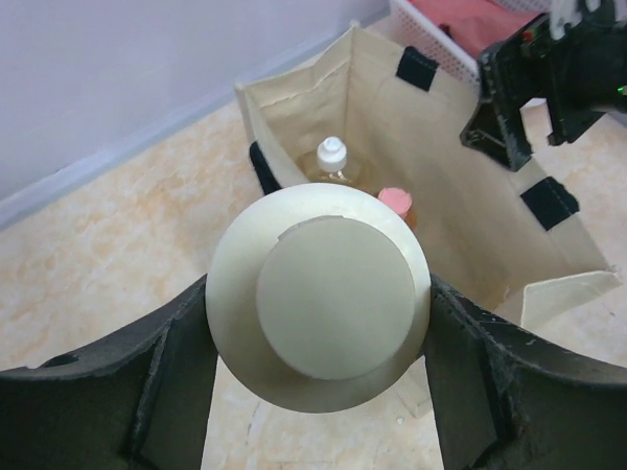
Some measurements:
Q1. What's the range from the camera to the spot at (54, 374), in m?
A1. 0.061 meters

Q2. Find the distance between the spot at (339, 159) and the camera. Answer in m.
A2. 0.419 meters

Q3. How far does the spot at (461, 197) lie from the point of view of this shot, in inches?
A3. 16.8 inches

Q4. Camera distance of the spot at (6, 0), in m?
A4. 0.436 meters

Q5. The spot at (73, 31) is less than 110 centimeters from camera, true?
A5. Yep

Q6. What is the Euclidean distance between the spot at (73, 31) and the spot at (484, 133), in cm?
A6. 49.3 centimeters

